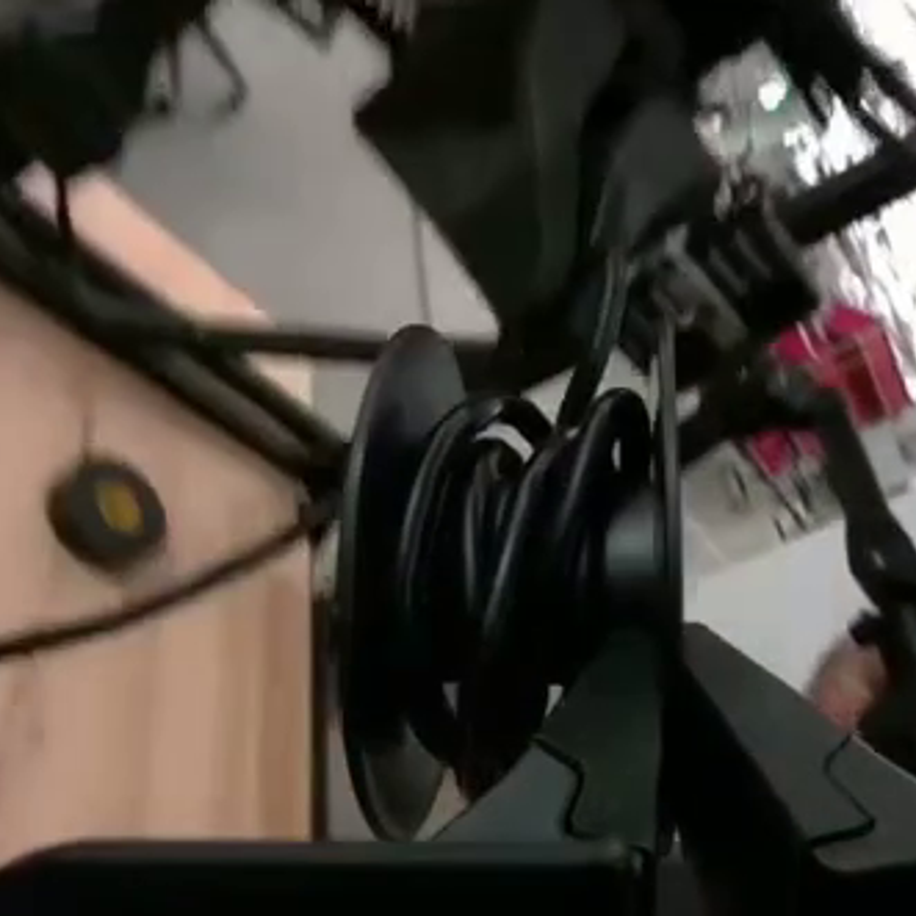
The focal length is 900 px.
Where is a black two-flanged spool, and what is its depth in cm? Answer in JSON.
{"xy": [505, 552], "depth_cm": 10.9}
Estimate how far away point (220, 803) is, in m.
0.578
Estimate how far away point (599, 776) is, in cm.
6.6
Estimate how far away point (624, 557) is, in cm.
10.9
